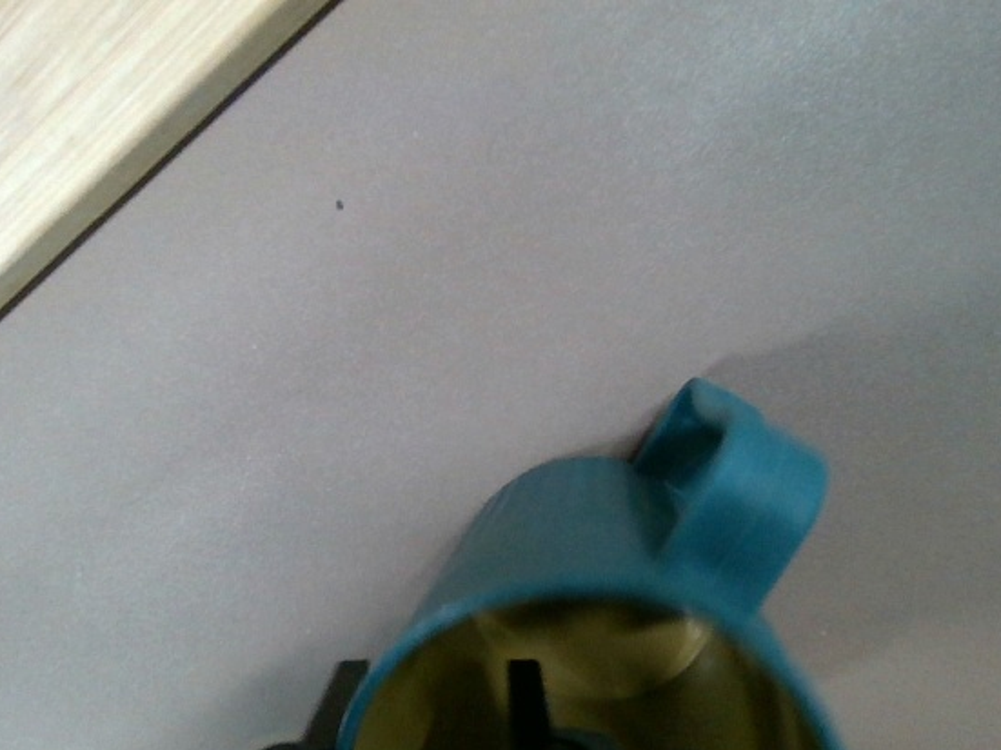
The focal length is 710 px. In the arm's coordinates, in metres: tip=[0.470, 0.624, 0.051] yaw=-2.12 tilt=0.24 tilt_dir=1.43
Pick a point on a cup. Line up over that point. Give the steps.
Cup: pixel (600, 681)
Going straight down, the gripper lands at: (439, 694)
Error right in the picture ≈ 0.037 m
Error up in the picture ≈ -0.014 m
Picture right, in the arm's axes = (cos(yaw), sin(yaw)) = (cos(-2.12), sin(-2.12)) = (-0.522, -0.853)
Picture up, in the arm's axes = (-sin(yaw), cos(yaw)) = (0.853, -0.522)
Move = error right × picture right + error up × picture up = 0.037 × (-0.522, -0.853) + (-0.014) × (0.853, -0.522) = (-0.031, -0.024) m
Target = tip + move = (0.470, 0.624) + (-0.031, -0.024) = (0.439, 0.600) m
Distance to move = √((-0.031)² + (-0.024)²) = 0.039 m
Lined up to begin with (within 0.02 m)? 0.039 ≥ 0.02, so no
